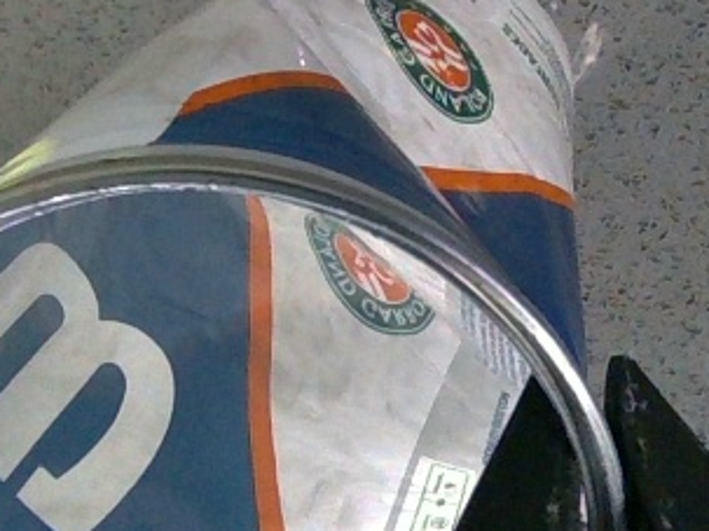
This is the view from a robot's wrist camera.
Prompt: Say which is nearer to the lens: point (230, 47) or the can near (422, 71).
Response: Point (230, 47) is the nearer one.

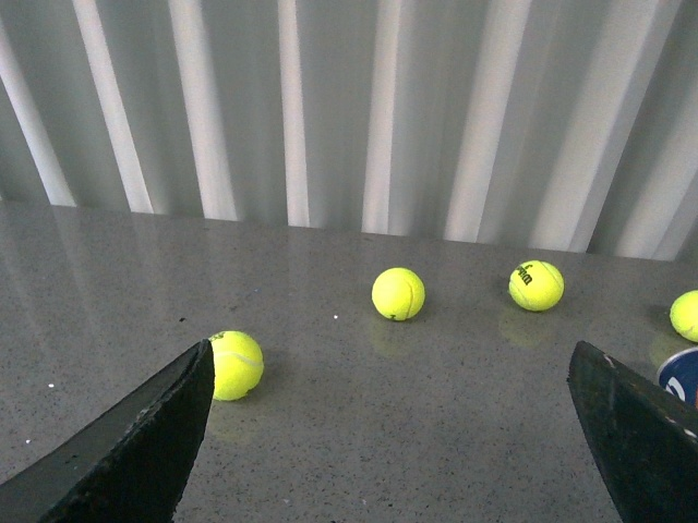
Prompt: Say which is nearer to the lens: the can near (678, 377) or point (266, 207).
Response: The can near (678, 377) is the nearer one.

